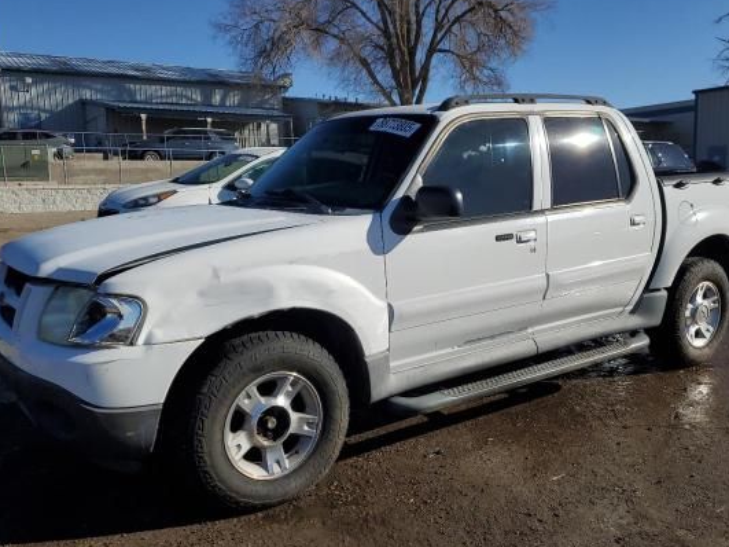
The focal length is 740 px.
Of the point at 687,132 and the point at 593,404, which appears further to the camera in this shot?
the point at 687,132

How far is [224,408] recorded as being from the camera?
324 cm

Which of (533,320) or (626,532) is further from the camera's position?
(533,320)

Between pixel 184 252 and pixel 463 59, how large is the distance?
36.9 meters

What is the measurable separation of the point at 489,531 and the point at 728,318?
11.4 feet

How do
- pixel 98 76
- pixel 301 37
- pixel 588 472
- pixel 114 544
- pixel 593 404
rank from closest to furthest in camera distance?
pixel 114 544 < pixel 588 472 < pixel 593 404 < pixel 301 37 < pixel 98 76

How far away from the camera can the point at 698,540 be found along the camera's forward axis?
3.18 m

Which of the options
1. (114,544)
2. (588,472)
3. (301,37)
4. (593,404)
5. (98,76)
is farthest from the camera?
(98,76)

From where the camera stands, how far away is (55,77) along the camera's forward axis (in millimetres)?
43932

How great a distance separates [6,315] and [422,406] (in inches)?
82.2

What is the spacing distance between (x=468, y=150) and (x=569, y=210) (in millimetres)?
804

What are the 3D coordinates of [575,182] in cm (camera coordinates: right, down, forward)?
(132, -57, 462)

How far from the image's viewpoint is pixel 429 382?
4.00 meters

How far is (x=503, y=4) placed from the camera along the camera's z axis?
36904mm

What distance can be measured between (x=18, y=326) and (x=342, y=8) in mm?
36416

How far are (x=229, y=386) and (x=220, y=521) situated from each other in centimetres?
68

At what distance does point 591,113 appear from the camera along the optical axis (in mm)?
4871

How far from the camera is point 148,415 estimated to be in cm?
308

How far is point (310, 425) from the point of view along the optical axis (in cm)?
355

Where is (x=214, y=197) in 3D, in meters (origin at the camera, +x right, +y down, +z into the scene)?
(-2.12, -1.08, 10.66)

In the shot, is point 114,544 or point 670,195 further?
point 670,195

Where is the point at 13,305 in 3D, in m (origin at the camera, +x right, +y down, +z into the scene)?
(-1.64, 0.15, 3.51)

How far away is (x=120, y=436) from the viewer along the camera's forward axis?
3.04 metres
